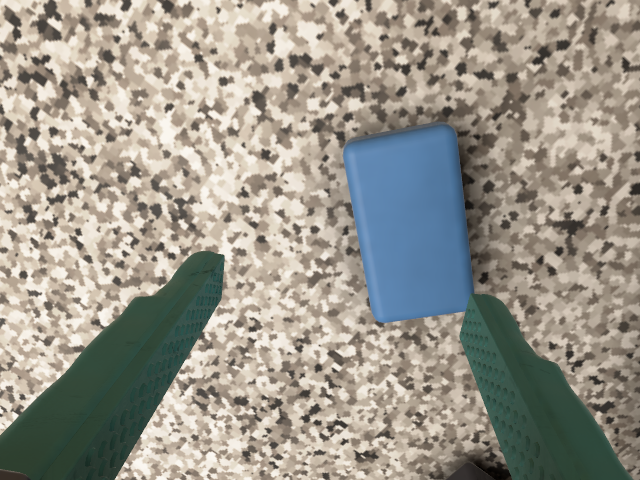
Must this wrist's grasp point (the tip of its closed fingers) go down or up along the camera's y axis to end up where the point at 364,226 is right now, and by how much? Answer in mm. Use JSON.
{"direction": "up", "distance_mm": 25}

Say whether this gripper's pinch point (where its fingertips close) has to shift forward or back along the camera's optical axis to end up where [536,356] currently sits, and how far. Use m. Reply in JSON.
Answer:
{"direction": "back", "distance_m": 0.039}

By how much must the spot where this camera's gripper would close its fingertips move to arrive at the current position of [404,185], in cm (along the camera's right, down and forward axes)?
(2.9, -4.2, 5.1)

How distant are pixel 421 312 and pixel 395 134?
0.277 feet

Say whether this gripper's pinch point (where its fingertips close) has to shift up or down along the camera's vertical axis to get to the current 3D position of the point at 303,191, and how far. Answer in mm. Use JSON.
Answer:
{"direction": "up", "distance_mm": 42}

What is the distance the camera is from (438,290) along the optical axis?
0.764 ft

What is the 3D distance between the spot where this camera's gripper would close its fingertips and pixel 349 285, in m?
0.09

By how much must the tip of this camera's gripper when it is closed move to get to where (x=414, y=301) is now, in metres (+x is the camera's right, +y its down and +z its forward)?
(0.037, 0.010, 0.068)

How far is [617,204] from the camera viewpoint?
236mm

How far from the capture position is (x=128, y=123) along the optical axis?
24.0 centimetres

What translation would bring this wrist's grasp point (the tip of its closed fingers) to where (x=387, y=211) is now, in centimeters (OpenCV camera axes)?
(2.2, -3.1, 5.5)

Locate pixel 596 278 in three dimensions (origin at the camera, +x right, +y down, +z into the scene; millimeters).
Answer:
(138, 19, 248)

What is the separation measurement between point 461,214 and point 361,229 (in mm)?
45

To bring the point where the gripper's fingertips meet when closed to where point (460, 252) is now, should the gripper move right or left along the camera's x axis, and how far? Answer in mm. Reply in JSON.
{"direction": "right", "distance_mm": 56}

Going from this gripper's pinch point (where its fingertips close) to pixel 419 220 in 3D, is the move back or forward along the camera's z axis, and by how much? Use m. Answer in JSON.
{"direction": "forward", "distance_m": 0.055}

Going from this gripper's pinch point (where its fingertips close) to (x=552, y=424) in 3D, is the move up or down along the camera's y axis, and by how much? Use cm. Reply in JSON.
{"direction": "down", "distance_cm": 1.9}

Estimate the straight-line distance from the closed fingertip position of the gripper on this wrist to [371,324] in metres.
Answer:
0.10

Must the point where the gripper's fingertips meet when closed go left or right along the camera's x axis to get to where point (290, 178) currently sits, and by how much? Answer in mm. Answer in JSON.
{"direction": "left", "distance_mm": 22}

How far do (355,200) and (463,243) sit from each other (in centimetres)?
5.3

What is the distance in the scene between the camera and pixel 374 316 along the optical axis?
0.796 feet
